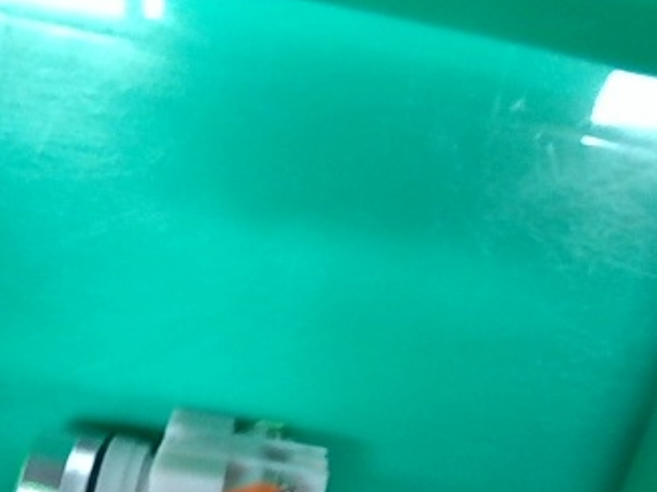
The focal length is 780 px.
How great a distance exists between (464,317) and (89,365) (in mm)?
81

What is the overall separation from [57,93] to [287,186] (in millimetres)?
49

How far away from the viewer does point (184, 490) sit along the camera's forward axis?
143mm

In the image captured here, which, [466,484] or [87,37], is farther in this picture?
[466,484]

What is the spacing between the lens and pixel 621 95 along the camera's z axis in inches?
6.23

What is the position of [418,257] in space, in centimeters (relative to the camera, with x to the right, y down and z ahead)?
(1.8, 0.3, 16.4)

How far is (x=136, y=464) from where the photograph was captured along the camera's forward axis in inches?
5.96

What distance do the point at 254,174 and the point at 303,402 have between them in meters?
0.051

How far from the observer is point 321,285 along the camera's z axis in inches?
6.46

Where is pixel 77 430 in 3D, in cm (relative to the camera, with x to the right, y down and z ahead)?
(-5.7, 4.2, 16.9)

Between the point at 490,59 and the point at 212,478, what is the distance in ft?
0.310

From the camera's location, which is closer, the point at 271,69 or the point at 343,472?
the point at 271,69

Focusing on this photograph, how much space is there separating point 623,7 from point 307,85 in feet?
0.180

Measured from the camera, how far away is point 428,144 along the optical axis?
0.520ft

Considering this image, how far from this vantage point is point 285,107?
0.509ft

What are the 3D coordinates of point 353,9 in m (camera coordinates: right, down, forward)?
(0.004, -0.044, 0.152)

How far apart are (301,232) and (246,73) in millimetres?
33

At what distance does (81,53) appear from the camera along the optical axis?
0.151 meters

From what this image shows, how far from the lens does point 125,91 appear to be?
0.153 meters

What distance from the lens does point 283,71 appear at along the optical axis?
154mm
